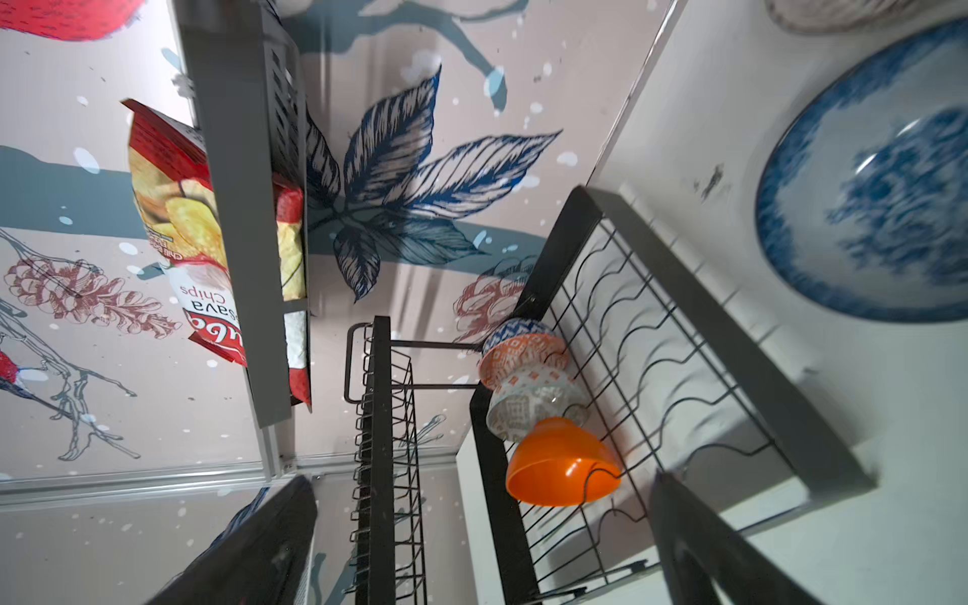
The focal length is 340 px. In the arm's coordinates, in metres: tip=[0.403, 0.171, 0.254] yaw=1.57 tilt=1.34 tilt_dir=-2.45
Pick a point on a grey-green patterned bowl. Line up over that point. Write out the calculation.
Grey-green patterned bowl: at (528, 406)
Spot straight below the gripper: (919, 465)
Gap right in the picture ~ -0.273 m
Gap up in the picture ~ 0.049 m
Picture right, in the arm's axes = (cos(yaw), sin(yaw)) = (cos(1.57), sin(1.57)) = (0.001, 1.000)
Picture up, in the arm's axes = (-sin(yaw), cos(yaw)) = (-1.000, 0.001)
Move = gap right * picture right + gap up * picture up = -0.273 * (0.001, 1.000) + 0.049 * (-1.000, 0.001) = (-0.049, -0.273) m
Goal = tip + move = (0.403, 0.171) + (-0.049, -0.273) = (0.354, -0.102) m
Length of the move = sqrt((-0.049)**2 + (-0.273)**2) = 0.277 m
Already lined up (within 0.02 m)? 0.277 >= 0.02, so no
